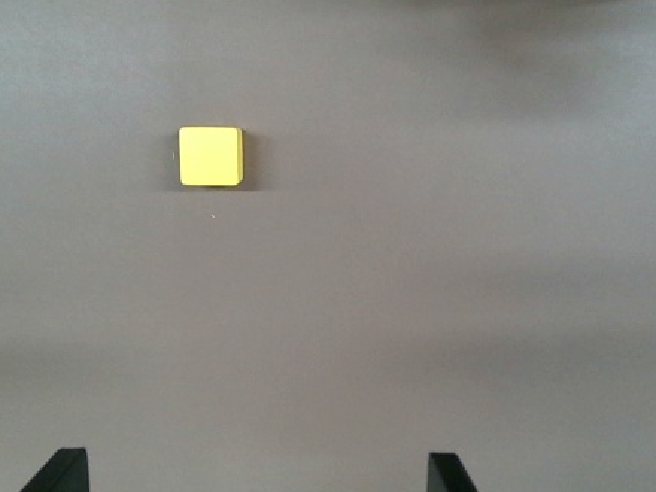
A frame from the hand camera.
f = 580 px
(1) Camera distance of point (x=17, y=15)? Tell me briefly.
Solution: Depth: 51.0 cm.
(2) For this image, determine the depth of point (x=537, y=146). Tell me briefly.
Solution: 55.5 cm.
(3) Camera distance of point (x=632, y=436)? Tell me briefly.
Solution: I'd estimate 61.6 cm.
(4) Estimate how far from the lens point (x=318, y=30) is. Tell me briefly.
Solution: Roughly 52.6 cm.
